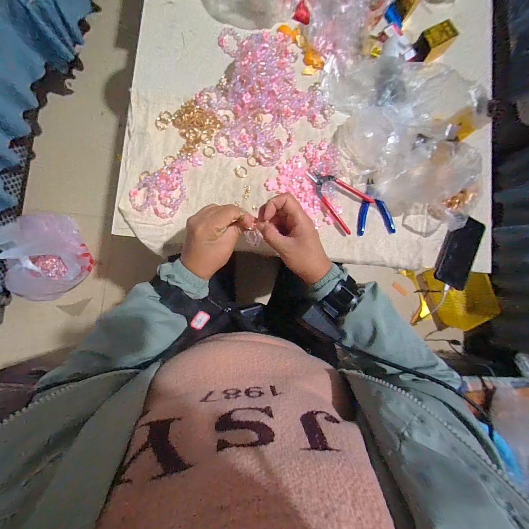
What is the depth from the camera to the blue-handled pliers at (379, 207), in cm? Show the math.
Edge pixels: (368, 178), (394, 233)
True size across the line of sight ≈ 12.6 cm
Size in the image = √((394 − 368)² + (233 − 178)²) = 61 px
Focal length ≈ 240 px
Depth = focal length × true size ÷ size in the image = 240 × 12.6 ÷ 61 = 49.6 cm
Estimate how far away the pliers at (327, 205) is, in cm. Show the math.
Edge pixels: (307, 171), (350, 234)
True size across the line of sight ≈ 15.4 cm
Size in the image = √((350 − 307)² + (234 − 171)²) = 76 px
Depth = focal length × true size ÷ size in the image = 240 × 15.4 ÷ 76 = 48.6 cm
